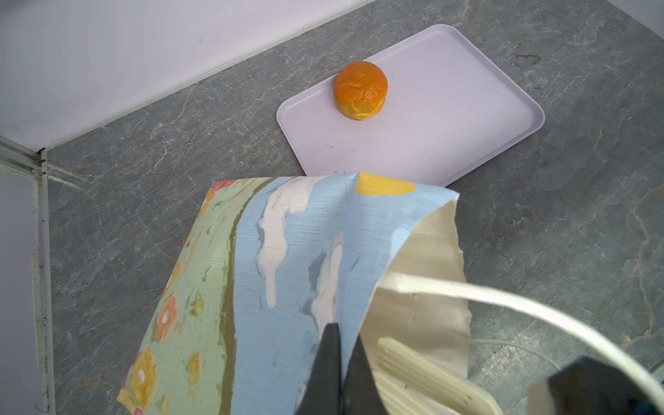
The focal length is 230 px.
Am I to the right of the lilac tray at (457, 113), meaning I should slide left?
nope
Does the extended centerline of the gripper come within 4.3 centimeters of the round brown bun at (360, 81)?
nope
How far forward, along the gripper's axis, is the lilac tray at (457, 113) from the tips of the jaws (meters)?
0.353 meters
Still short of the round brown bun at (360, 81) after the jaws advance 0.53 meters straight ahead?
nope
